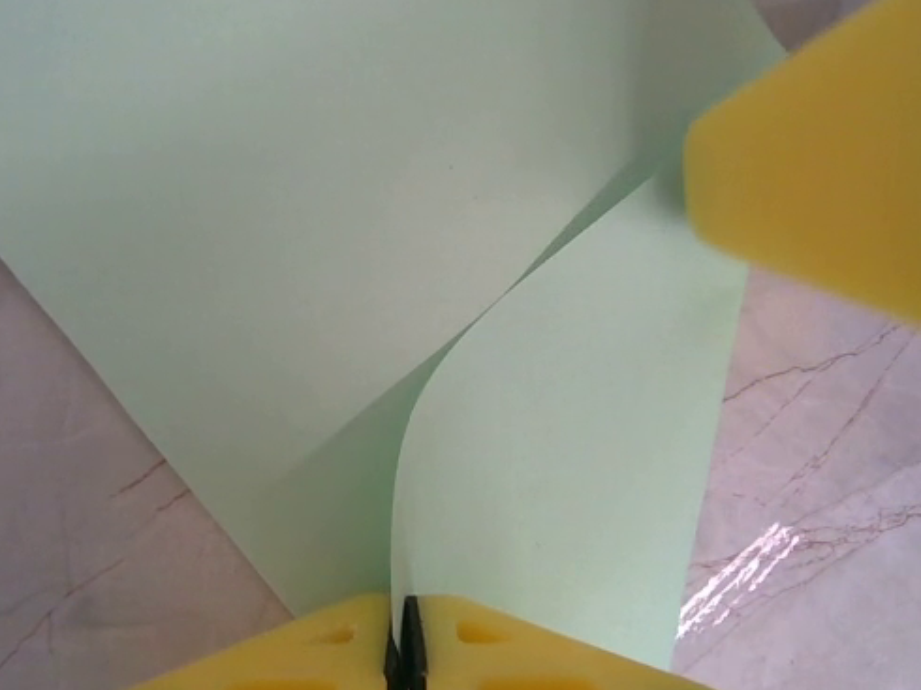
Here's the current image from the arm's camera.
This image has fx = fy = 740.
In which direction and by how much should the end effector translate sideways to align with the paper @ (265, 141) (m)?
left 0.016

What advance is still needed to bring the fingertips level with the paper @ (265, 141) (m)? Leave out the unit.
0.016

To line the tool tip up with the paper @ (265, 141), do you move up or down in the image?
up

